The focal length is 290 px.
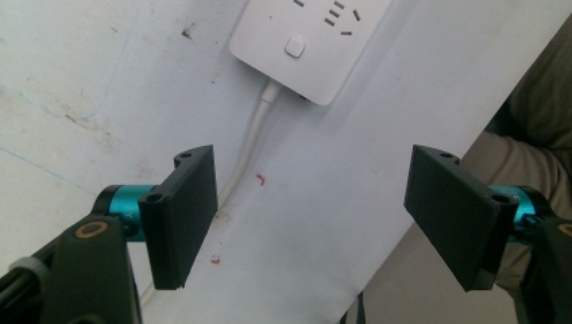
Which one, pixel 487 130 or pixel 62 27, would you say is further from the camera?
pixel 487 130

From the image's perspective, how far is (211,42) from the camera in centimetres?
23.7

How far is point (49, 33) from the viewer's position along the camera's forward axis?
23.6 centimetres

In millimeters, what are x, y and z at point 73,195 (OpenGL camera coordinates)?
(-199, -31, -272)

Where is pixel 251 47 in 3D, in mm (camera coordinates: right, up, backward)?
(-25, 82, -210)

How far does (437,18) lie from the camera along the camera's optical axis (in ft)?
0.76

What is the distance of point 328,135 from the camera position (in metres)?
0.26

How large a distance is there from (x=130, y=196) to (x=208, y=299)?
0.26 meters

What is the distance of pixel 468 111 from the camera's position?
0.820 feet

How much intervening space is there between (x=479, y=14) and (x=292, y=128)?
17.5 centimetres

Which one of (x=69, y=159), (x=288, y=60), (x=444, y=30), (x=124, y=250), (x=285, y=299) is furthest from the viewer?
(x=285, y=299)

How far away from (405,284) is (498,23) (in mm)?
997

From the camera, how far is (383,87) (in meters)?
0.25

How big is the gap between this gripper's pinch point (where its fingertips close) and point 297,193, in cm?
15.8

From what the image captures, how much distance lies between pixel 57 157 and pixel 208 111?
0.15 meters

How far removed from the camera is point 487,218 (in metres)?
0.07

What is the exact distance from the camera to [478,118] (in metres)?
0.25

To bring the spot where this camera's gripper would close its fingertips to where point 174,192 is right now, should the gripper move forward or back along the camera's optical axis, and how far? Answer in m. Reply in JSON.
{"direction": "back", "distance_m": 0.037}

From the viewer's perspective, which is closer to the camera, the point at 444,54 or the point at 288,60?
the point at 288,60

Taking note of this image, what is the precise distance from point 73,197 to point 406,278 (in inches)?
41.17

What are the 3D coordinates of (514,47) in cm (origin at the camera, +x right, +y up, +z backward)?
(18.6, 9.3, -23.7)

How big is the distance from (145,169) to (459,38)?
0.953 ft

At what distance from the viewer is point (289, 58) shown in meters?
0.21

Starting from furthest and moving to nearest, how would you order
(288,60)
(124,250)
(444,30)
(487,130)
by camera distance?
(487,130), (444,30), (288,60), (124,250)

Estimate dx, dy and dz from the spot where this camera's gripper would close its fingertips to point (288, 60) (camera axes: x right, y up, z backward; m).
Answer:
(-0.008, 0.081, -0.099)

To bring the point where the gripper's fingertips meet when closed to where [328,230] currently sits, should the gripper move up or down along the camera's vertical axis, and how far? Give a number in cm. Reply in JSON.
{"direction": "down", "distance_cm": 5.7}
